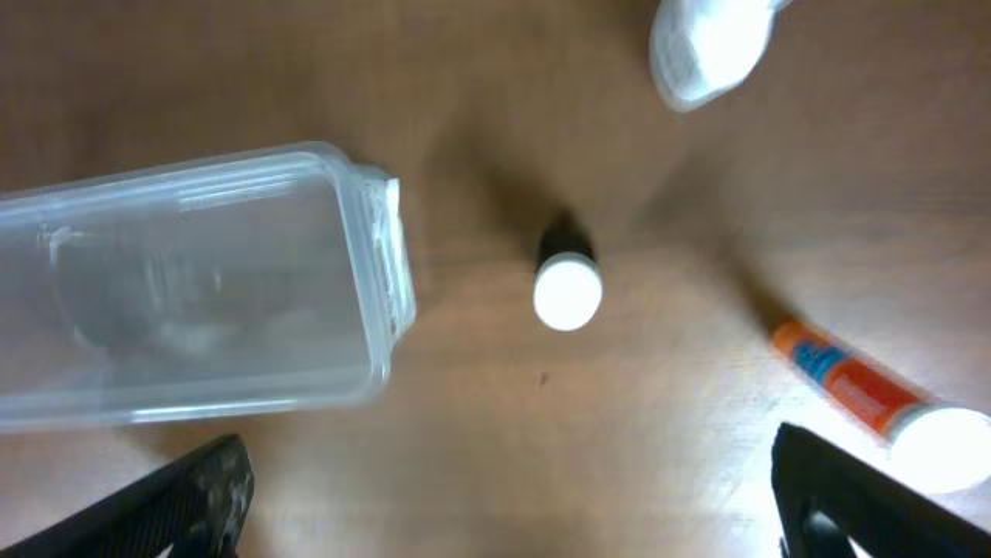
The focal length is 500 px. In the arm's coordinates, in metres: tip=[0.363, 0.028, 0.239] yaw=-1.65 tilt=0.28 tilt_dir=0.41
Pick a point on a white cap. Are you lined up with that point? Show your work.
White cap: at (569, 281)
Spot straight below the gripper: (533, 299)
Error right in the image ≈ 0.016 m
Error up in the image ≈ 0.009 m
Image right, in the arm's axes = (cos(yaw), sin(yaw)) = (cos(-1.65), sin(-1.65)) = (-0.079, -0.997)
Image up, in the arm's axes = (-sin(yaw), cos(yaw)) = (0.997, -0.079)
Move = error right × image right + error up × image up = 0.016 × (-0.079, -0.997) + 0.009 × (0.997, -0.079) = (0.008, -0.017) m
New position = tip + move = (0.363, 0.028) + (0.008, -0.017) = (0.371, 0.011) m
Length of the move = √(0.008² + (-0.017)²) = 0.019 m
Lined up (within 0.02 m)? 0.019 < 0.02, so yes
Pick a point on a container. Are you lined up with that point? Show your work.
Container: at (208, 299)
Spot straight below the gripper: (533, 299)
Error right in the image ≈ -0.253 m
Error up in the image ≈ -0.036 m
Image right, in the arm's axes = (cos(yaw), sin(yaw)) = (cos(-1.65), sin(-1.65)) = (-0.079, -0.997)
Image up, in the arm's axes = (-sin(yaw), cos(yaw)) = (0.997, -0.079)
Move = error right × image right + error up × image up = -0.253 × (-0.079, -0.997) + (-0.036) × (0.997, -0.079) = (-0.016, 0.255) m
New position = tip + move = (0.363, 0.028) + (-0.016, 0.255) = (0.347, 0.283) m
Length of the move = √((-0.016)² + 0.255²) = 0.256 m
Lined up (within 0.02 m)? 0.256 ≥ 0.02, so no
